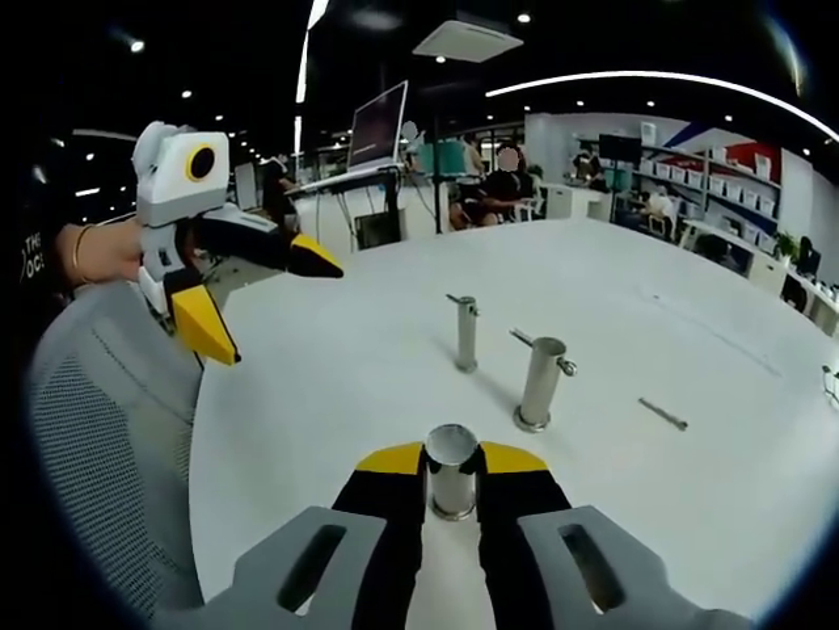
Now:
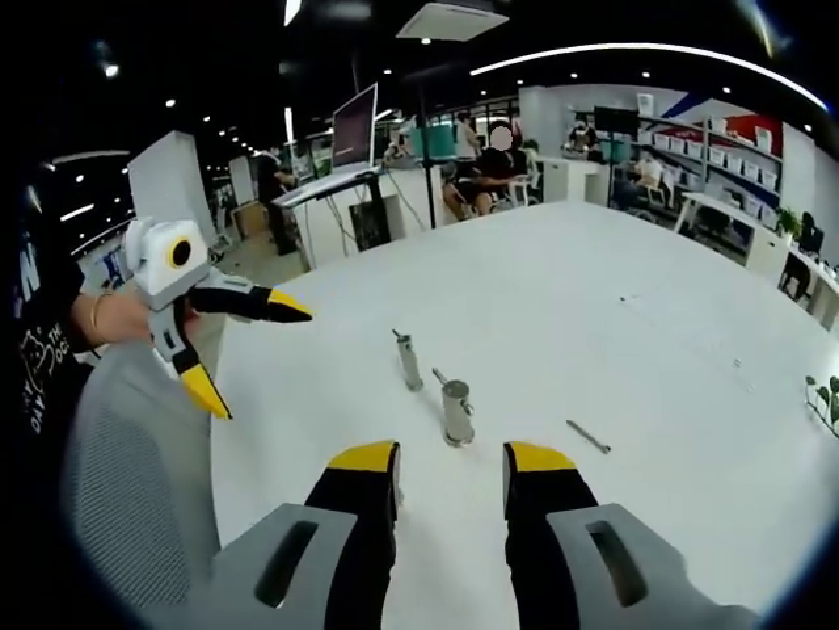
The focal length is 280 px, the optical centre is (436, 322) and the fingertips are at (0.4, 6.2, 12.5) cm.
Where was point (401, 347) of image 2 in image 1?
[463, 309]
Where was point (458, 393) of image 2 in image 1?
[553, 350]
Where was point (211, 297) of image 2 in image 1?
[221, 233]
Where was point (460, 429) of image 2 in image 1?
[537, 410]
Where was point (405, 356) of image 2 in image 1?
[465, 324]
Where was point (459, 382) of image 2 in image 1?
[552, 340]
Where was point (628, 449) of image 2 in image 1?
[699, 425]
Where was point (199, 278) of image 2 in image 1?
[213, 207]
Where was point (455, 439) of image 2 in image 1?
[529, 421]
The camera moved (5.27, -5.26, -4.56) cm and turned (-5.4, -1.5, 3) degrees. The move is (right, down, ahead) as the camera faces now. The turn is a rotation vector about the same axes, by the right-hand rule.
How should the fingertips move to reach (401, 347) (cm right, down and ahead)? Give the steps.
Match in image 1: (463, 309)
Lens distortion: small
Corrected for the turn = (463, 309) rotated by (5.4, 1.5, -3) degrees = (469, 281)
Shift in x = 469 - 401 = 68 px
Pixels from centre = 469 - 436 = 33 px
Depth = (focal length * move right - pixels from centre * move ahead) / shift = (280 * 5.27 - 33 * (-4.56)) / 68 = (1475.6 - (-150.48)) / 68 = 1626.08 / 68 = 23.9 cm
Right of the camera = (x - centre x) * depth / focal length = (401 - 436) * 23.9 / 280 = -3.0 cm
Down from the camera = (y - centre y) * depth / focal length = (347 - 322) * 23.9 / 280 = 2.1 cm
Offset = (right, down, depth) - fingertips = (-3.0, 2.1, 23.9) - (0.4, 6.2, 12.5) = (-3.4, -4.1, 11.4) cm
Would closing now pinch that exact spot? no
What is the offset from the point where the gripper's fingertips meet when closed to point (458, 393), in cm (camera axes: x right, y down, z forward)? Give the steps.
Match in image 1: (553, 350)
Lens distortion: small
Corrected for the turn = (553, 350) rotated by (5.4, 1.5, -3) degrees = (562, 317)
Shift in x = 562 - 458 = 104 px
Pixels from centre = 562 - 436 = 126 px
Depth = (focal length * move right - pixels from centre * move ahead) / shift = (280 * 5.27 - 126 * (-4.56)) / 104 = (1475.6 - (-574.56)) / 104 = 2050.16 / 104 = 19.7 cm
Right of the camera = (x - centre x) * depth / focal length = (458 - 436) * 19.7 / 280 = 1.5 cm
Down from the camera = (y - centre y) * depth / focal length = (393 - 322) * 19.7 / 280 = 5.0 cm
Offset = (right, down, depth) - fingertips = (1.5, 5.0, 19.7) - (0.4, 6.2, 12.5) = (1.1, -1.2, 7.2) cm
Would closing now pinch that exact spot? no
